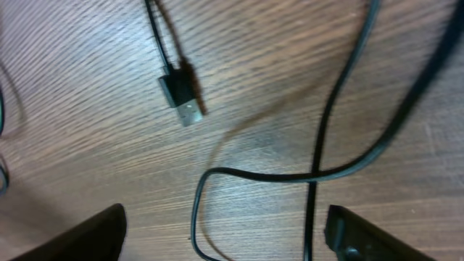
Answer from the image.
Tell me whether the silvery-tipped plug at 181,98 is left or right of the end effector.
Left.

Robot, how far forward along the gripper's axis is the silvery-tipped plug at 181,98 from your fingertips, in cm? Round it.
4cm.

